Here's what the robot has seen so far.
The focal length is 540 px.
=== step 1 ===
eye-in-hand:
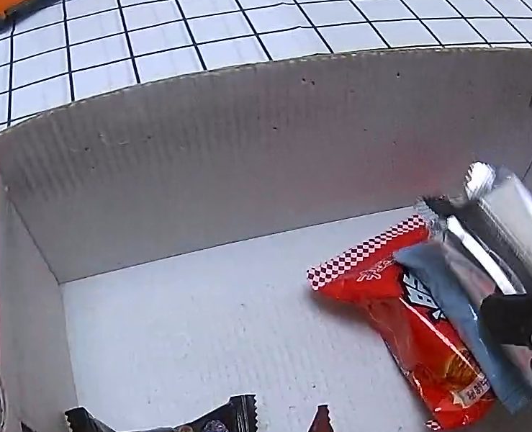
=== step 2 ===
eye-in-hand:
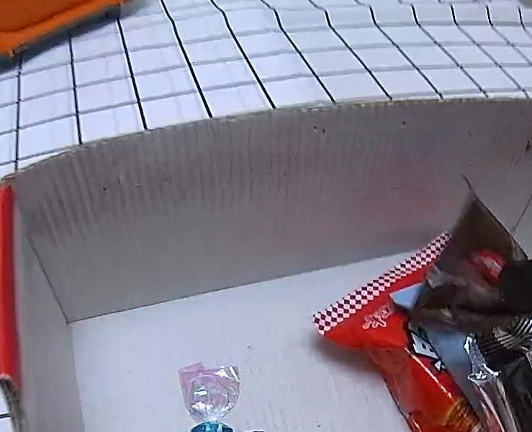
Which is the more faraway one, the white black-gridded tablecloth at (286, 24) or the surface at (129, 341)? The white black-gridded tablecloth at (286, 24) lies farther out.
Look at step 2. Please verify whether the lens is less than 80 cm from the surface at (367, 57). yes
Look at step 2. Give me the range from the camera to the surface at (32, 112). Its depth is about 39.6 cm.
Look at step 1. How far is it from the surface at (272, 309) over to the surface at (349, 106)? I get 10.5 cm.
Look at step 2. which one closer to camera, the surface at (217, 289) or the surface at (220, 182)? It's the surface at (220, 182).
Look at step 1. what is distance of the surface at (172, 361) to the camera Around 24.6 cm.
